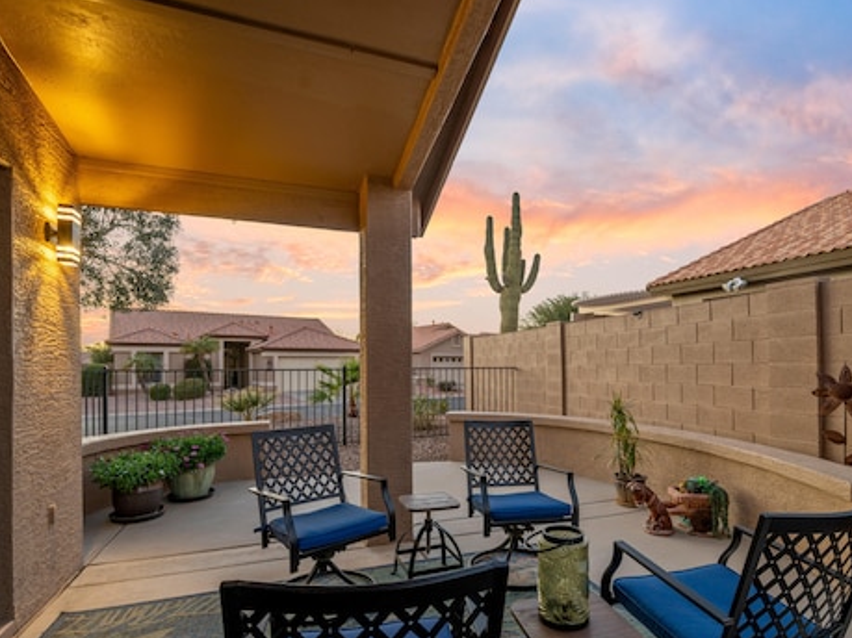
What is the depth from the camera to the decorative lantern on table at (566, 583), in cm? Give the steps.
Edge pixels: (563, 524), (562, 629)
Real size parallel to the image plane ~ 32.5 cm
Size in the image = sqrt((563 - 562)**2 + (629 - 524)**2) = 105 px
Focal length ~ 460 px
Depth = focal length * real size / size in the image = 460 * 32.5 / 105 = 142.4 cm
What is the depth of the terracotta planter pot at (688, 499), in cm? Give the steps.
Edge pixels: (666, 499), (711, 505)
Real size parallel to the image plane ~ 36.9 cm
Size in the image = sqrt((711 - 666)**2 + (505 - 499)**2) = 45 px
Depth = focal length * real size / size in the image = 460 * 36.9 / 45 = 377.2 cm
